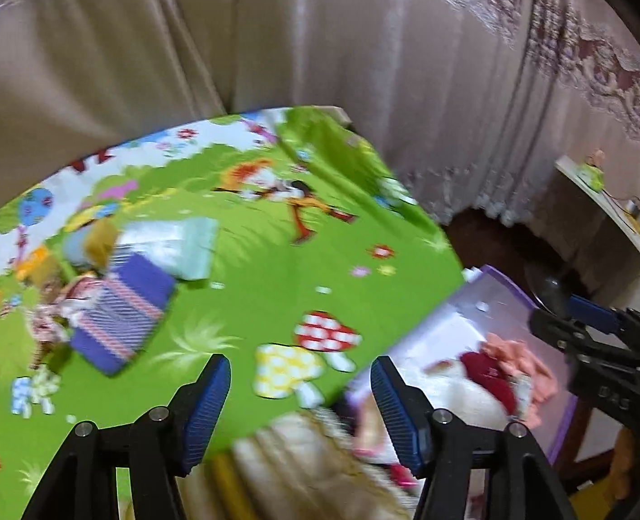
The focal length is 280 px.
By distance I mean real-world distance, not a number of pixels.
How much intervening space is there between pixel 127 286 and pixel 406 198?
0.403m

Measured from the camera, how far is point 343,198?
45.1 centimetres

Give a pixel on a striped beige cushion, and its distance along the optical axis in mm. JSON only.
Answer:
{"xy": [304, 484], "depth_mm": 129}

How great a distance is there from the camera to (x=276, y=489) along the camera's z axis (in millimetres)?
124

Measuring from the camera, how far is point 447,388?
0.222m

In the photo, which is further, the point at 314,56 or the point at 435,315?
the point at 314,56

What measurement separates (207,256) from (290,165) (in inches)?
11.47

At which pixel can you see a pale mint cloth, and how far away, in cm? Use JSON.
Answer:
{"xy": [178, 245], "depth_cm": 28.4}

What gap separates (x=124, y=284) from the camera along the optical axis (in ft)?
0.760

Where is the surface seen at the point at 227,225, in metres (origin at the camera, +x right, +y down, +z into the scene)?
(-0.129, -0.051, 0.376)

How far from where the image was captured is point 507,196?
1402 mm

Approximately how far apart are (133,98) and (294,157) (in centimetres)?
37.3

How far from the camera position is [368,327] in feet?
0.927

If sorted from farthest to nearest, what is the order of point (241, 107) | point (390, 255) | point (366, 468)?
point (241, 107)
point (390, 255)
point (366, 468)

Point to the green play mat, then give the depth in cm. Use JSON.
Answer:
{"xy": [259, 263], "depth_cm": 33.0}

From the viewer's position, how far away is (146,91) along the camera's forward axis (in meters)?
0.414

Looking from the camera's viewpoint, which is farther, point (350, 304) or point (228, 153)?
point (228, 153)

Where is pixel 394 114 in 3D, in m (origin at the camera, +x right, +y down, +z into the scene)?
(0.229, -0.442, 0.743)

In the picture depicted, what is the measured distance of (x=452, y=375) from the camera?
9.30 inches

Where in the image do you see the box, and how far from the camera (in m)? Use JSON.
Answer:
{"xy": [503, 286], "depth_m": 0.358}

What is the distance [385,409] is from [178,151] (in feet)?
2.029
